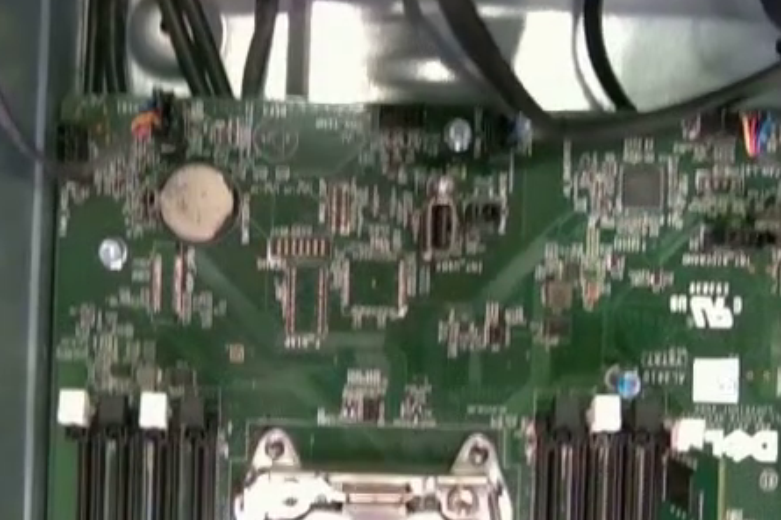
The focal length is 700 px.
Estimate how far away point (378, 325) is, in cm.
19.3
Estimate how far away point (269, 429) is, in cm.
19.1
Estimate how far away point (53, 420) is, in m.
0.19
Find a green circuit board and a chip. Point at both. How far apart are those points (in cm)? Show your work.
Green circuit board: pixel (381, 287), depth: about 19.3 cm
Chip: pixel (643, 181), depth: about 19.4 cm
Offset across the image: about 7.9 cm
Depth offset = 19.4 - 19.3 = 0.1 cm
Total distance = sqrt(offset across the image^2 + depth offset^2) = sqrt(7.9^2 + 0.1^2) = 7.9 cm
